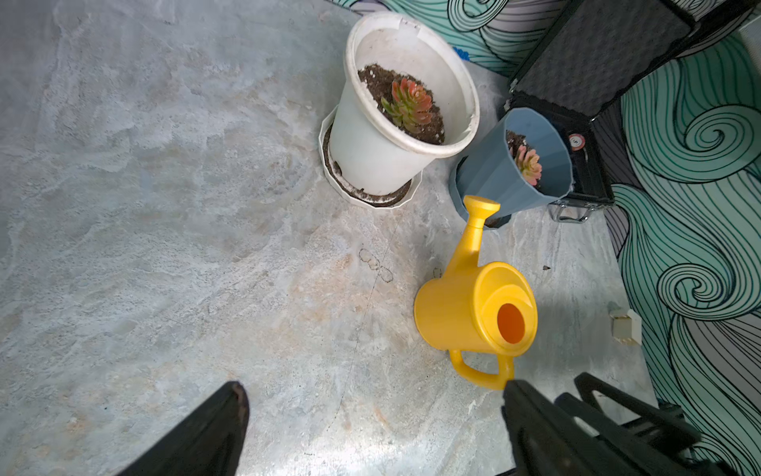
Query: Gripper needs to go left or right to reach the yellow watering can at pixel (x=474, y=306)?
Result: Right
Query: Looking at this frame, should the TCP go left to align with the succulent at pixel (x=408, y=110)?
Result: No
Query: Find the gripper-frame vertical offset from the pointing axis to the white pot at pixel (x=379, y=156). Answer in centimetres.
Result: 3.2 cm up
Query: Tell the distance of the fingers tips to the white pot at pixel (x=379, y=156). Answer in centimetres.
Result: 24.9 cm
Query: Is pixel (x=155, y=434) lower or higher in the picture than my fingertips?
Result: Lower
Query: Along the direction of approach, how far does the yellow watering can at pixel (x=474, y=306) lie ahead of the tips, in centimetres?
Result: 15.7 cm
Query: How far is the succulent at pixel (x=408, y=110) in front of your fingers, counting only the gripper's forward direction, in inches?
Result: 11.3 in
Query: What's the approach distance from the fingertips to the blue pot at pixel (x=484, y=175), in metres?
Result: 0.331 m
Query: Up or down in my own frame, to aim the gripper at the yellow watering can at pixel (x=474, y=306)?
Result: Down
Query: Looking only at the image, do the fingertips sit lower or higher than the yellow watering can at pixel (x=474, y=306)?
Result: Lower
